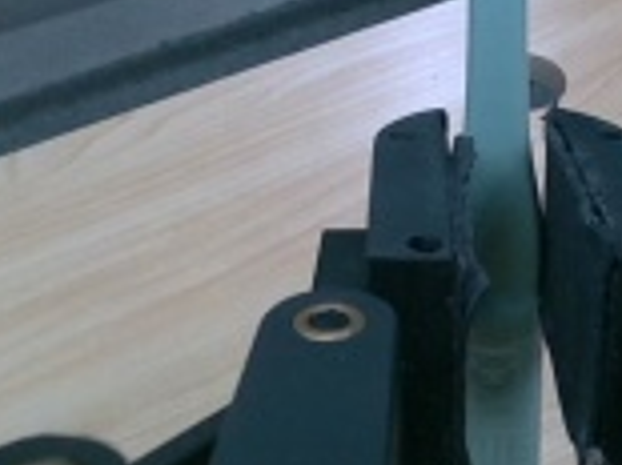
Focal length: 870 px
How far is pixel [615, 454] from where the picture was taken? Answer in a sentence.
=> The range from the camera to pixel [615, 454] is 82 millimetres.
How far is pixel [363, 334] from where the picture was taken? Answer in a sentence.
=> The range from the camera to pixel [363, 334] is 72 millimetres.
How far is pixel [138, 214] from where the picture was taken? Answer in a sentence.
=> The range from the camera to pixel [138, 214] is 397 millimetres.
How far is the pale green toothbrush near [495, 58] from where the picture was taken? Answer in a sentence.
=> The range from the camera to the pale green toothbrush near [495, 58] is 99 millimetres.
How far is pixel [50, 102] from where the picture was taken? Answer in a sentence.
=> The range from the camera to pixel [50, 102] is 1524 millimetres.
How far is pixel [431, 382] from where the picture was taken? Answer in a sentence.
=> The range from the camera to pixel [431, 382] is 82 millimetres.
